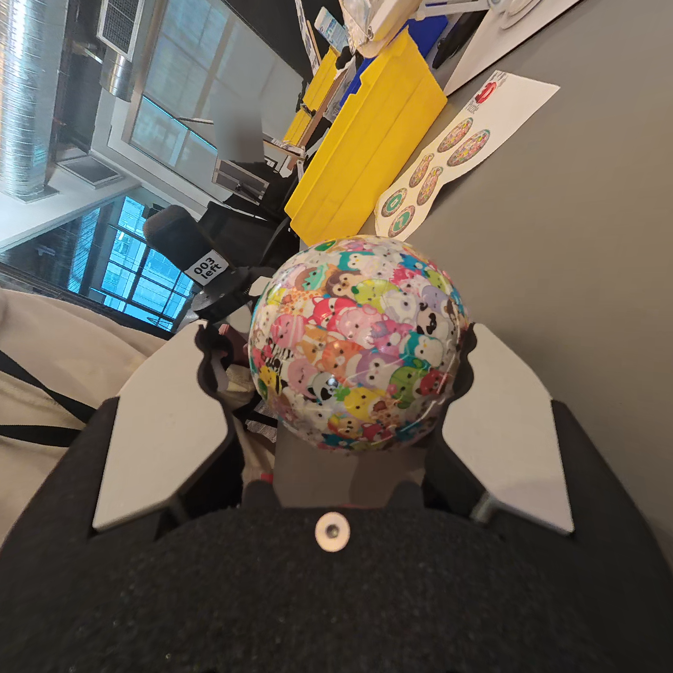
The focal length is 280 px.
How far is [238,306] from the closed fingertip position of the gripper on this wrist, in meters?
0.184

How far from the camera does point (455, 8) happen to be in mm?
366

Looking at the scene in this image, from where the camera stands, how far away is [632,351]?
0.401 ft

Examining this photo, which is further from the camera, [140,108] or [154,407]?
[140,108]

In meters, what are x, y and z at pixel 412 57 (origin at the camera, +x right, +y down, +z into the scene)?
(0.097, -0.359, 0.363)

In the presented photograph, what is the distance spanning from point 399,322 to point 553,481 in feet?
0.225

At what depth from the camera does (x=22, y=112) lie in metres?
2.415

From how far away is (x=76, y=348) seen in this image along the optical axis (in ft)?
1.074

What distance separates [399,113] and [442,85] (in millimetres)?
133

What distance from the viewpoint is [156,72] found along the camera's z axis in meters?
3.805

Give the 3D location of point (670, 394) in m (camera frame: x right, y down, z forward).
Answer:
(0.127, 0.022, 0.108)

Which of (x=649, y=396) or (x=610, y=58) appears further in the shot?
(x=610, y=58)

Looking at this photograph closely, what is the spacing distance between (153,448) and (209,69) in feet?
18.054

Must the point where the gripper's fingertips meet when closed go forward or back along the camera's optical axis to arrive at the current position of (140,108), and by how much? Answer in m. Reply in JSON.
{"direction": "forward", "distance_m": 3.888}

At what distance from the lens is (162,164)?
4.481m

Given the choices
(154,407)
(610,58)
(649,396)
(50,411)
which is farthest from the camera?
(50,411)

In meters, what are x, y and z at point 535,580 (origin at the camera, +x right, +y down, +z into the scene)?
(0.031, 0.038, 0.044)

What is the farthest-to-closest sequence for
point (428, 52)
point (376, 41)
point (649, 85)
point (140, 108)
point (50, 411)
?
1. point (140, 108)
2. point (428, 52)
3. point (376, 41)
4. point (50, 411)
5. point (649, 85)

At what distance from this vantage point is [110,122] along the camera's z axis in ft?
12.981

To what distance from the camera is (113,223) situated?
453.0 centimetres

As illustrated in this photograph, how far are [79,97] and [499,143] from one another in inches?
214.04

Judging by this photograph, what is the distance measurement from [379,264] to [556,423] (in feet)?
0.273

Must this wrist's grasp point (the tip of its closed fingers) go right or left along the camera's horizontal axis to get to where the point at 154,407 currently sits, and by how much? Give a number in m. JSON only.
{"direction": "left", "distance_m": 0.049}

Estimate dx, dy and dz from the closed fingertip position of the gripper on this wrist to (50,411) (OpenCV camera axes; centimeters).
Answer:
(-27.3, 8.2, 12.7)

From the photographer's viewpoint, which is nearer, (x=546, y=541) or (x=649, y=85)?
(x=546, y=541)

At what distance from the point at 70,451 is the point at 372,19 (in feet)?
1.664

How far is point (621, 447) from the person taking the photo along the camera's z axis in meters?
0.112
